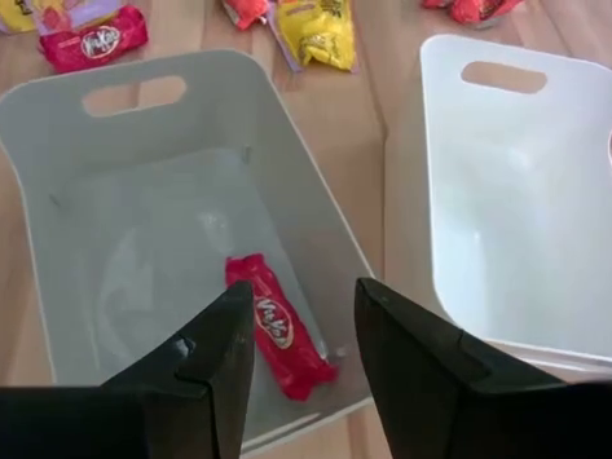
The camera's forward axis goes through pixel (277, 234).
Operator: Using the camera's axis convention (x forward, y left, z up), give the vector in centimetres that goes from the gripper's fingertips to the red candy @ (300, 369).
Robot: (10.8, -0.3, -5.3)
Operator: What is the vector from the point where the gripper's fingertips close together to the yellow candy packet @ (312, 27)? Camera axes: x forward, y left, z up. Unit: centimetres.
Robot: (24.1, -2.0, 18.7)
